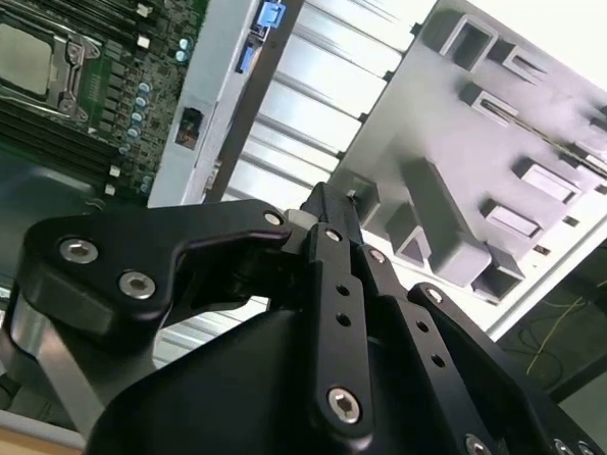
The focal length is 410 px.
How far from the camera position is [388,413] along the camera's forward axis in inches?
3.00

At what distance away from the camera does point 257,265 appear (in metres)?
0.11

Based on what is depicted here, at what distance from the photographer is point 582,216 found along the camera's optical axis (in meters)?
0.40

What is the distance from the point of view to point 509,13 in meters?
0.31

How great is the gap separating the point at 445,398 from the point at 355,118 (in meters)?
0.31

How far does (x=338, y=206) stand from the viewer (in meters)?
0.15

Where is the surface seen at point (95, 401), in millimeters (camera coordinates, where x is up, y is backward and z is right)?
(-28, -64, -33)

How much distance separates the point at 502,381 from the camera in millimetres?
98

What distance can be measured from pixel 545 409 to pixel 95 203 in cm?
36.5

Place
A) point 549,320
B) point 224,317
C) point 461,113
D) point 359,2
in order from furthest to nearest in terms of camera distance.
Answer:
1. point 549,320
2. point 224,317
3. point 461,113
4. point 359,2

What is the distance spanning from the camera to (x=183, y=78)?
1.054 feet

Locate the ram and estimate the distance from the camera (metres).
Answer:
[577, 155], 0.330 metres

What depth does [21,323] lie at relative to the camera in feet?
0.25

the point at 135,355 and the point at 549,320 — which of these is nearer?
the point at 135,355

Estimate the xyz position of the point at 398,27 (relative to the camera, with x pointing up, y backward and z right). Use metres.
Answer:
(0.156, -0.314, 0.074)

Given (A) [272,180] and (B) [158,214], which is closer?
(B) [158,214]

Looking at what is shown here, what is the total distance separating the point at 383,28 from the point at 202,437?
326 mm

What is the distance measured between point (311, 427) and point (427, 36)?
1.052 feet
